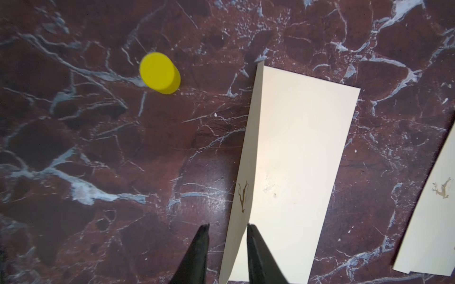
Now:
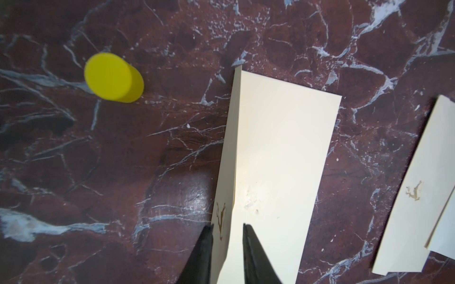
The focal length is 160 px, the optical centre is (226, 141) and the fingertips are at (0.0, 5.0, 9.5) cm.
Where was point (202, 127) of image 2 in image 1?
[227, 116]
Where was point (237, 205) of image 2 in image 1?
[256, 188]
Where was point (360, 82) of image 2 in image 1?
[380, 75]
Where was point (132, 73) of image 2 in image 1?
[174, 68]
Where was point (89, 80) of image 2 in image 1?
[143, 74]
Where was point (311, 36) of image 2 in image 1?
[330, 32]
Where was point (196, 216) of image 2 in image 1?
[220, 195]
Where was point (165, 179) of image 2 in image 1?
[194, 161]
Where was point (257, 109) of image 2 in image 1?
[277, 101]
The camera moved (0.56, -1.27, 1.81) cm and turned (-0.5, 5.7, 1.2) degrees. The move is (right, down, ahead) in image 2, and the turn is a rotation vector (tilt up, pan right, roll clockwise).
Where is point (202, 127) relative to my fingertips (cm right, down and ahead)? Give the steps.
In image 1: (227, 116)
Lens distortion: small
With the camera's turn undone = (227, 116) rotated by (0.5, -5.7, -1.2) degrees = (210, 115)
Disparity in y = 115 - 127 = -12 px
Pixels from centre = 115 - 141 = -26 px
Depth = (focal length * move down - pixels from centre * move ahead) / disparity = (160 * (-1.27) - (-26) * 1.81) / (-12) = (-203.2 - (-47.06)) / (-12) = -156.14 / (-12) = 13.0 cm
Right of the camera = (x - centre x) * depth / focal length = (202 - 226) * 13.0 / 160 = -1.9 cm
Down from the camera = (y - centre y) * depth / focal length = (127 - 141) * 13.0 / 160 = -1.1 cm
From the fingertips = (right, down, depth) - fingertips = (-1.9, -1.1, 13.0) - (0.0, 5.0, 9.5) = (-1.9, -6.1, 3.5) cm
Would the fingertips close on that exact spot? no
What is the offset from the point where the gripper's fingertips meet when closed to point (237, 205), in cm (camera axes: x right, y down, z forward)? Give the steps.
In image 1: (256, 188)
Lens distortion: small
With the camera's turn undone = (256, 188) rotated by (0.5, -5.7, -1.2) degrees = (241, 185)
Disparity in y = 185 - 205 = -20 px
Pixels from centre = 185 - 141 = 44 px
Depth = (focal length * move down - pixels from centre * move ahead) / disparity = (160 * (-1.27) - 44 * 1.81) / (-20) = (-203.2 - 79.64) / (-20) = -282.84 / (-20) = 14.1 cm
Right of the camera ~ 0.9 cm
Down from the camera ~ 5.3 cm
From the fingertips = (right, down, depth) - fingertips = (0.9, 5.3, 14.1) - (0.0, 5.0, 9.5) = (0.9, 0.3, 4.6) cm
Would the fingertips close on that exact spot? no
